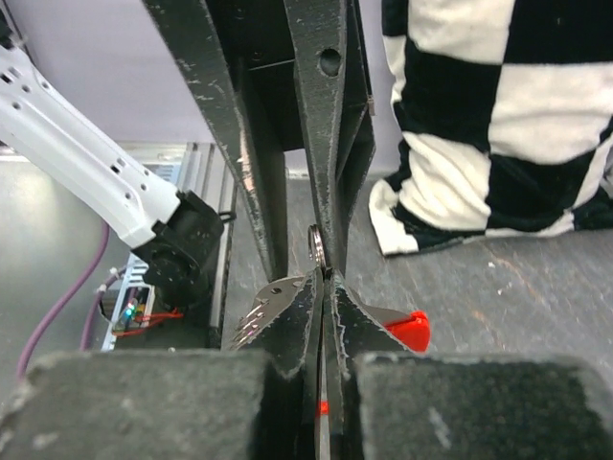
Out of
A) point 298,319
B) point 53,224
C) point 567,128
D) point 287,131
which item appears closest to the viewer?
point 298,319

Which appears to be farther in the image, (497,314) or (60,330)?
(497,314)

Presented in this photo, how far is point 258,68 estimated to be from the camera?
6.68 inches

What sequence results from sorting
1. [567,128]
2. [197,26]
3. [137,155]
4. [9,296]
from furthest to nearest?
[137,155], [9,296], [567,128], [197,26]

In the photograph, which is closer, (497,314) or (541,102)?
(541,102)

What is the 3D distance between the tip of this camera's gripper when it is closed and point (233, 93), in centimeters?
7.4

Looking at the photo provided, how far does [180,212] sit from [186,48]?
30.5 cm

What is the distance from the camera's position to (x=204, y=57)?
146mm

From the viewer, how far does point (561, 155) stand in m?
0.51

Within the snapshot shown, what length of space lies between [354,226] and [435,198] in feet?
0.42

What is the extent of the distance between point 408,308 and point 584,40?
356mm

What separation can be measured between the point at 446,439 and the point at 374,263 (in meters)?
0.57

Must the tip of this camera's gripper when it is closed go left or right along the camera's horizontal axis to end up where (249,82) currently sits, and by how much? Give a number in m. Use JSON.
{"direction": "left", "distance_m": 0.030}

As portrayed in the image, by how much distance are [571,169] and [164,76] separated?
0.61 meters

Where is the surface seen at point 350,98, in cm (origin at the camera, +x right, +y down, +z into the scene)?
(1.9, -5.5, 17.4)

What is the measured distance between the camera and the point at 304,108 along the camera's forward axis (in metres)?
0.15

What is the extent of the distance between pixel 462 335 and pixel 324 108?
45.5 cm

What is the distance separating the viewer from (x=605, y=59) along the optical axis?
411 mm

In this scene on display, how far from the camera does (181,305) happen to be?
0.50 metres

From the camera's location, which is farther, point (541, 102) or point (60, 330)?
point (60, 330)

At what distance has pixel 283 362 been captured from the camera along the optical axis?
0.07 meters

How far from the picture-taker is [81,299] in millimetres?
524

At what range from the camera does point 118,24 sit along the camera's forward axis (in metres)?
0.59

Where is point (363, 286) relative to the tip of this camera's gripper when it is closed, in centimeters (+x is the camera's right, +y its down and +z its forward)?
(7.2, 5.9, 41.1)

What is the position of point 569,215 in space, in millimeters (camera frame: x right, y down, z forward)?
(405, -23, 613)

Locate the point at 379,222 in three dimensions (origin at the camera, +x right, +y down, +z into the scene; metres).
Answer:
(0.111, -0.011, 0.620)

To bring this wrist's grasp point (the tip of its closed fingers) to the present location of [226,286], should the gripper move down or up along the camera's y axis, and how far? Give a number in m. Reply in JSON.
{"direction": "down", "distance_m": 0.057}
